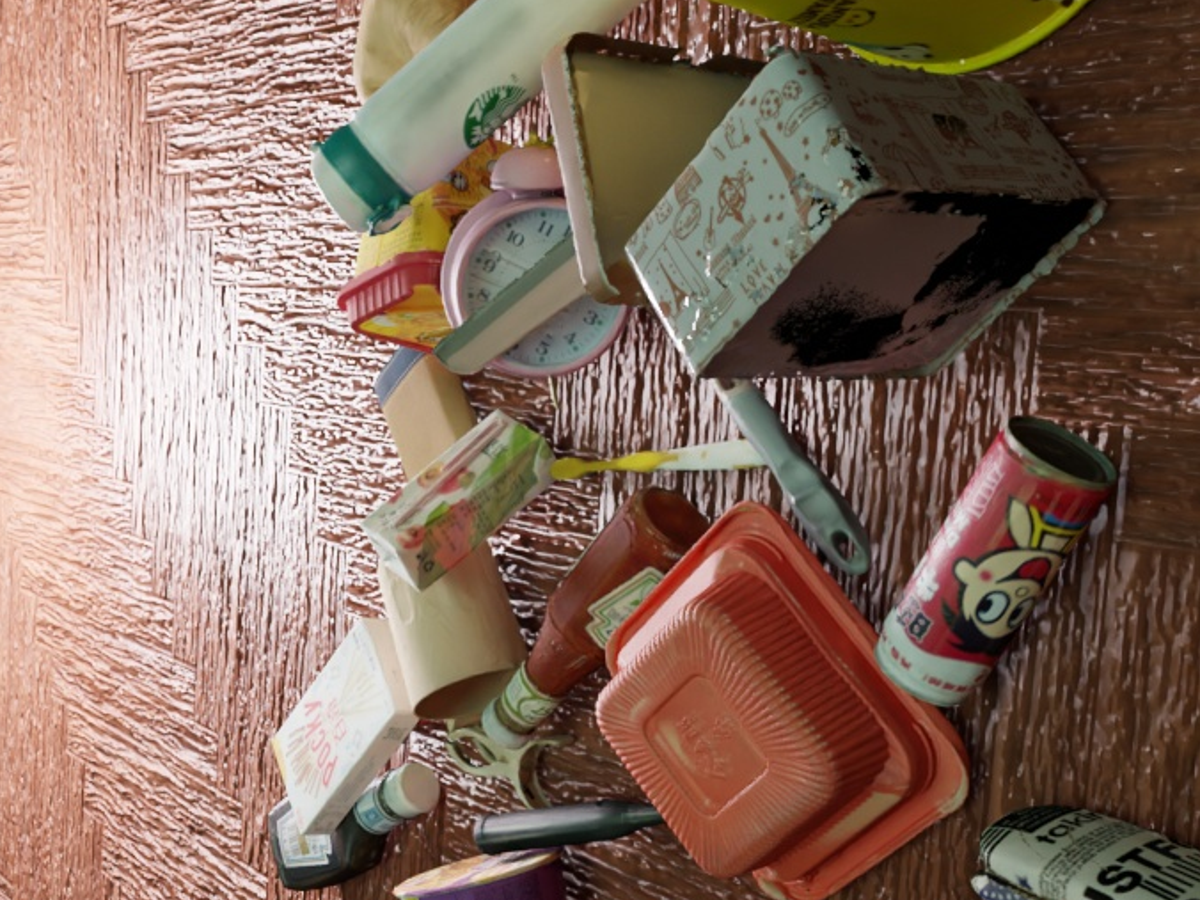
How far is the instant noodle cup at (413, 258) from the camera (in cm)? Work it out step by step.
Edge pixels: (494, 140), (426, 350)
True span across the line of sight ~ 14.3 cm
Apparent span = sqrt((494 - 426)**2 + (350 - 140)**2) = 221 px
Focal length ~ 1630 px
Distance from the camera = focal length * true span / apparent span = 1630 * 14.3 / 221 = 105.5 cm
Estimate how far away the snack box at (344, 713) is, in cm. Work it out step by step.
Edge pixels: (382, 620), (301, 833)
True span across the line of sight ~ 16.4 cm
Apparent span = sqrt((382 - 301)**2 + (833 - 620)**2) = 228 px
Distance from the camera = focal length * true span / apparent span = 1630 * 16.4 / 228 = 117.2 cm
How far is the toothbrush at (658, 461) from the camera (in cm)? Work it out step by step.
Edge pixels: (551, 471), (757, 452)
True span across the line of sight ~ 12.2 cm
Apparent span = sqrt((757 - 551)**2 + (471 - 452)**2) = 207 px
Distance from the camera = focal length * true span / apparent span = 1630 * 12.2 / 207 = 96.1 cm
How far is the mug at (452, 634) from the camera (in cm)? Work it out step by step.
Edge pixels: (386, 565), (428, 720)
True span across the line of sight ~ 10.7 cm
Apparent span = sqrt((428 - 386)**2 + (720 - 565)**2) = 161 px
Distance from the camera = focal length * true span / apparent span = 1630 * 10.7 / 161 = 108.3 cm
